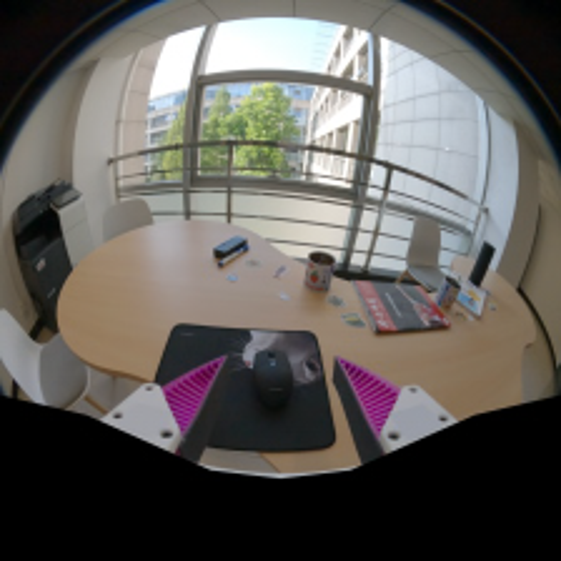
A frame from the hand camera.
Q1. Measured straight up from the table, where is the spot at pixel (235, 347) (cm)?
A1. 0.0 centimetres.

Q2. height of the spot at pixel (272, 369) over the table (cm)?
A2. 4.9 centimetres.

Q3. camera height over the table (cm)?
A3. 33.9 centimetres.

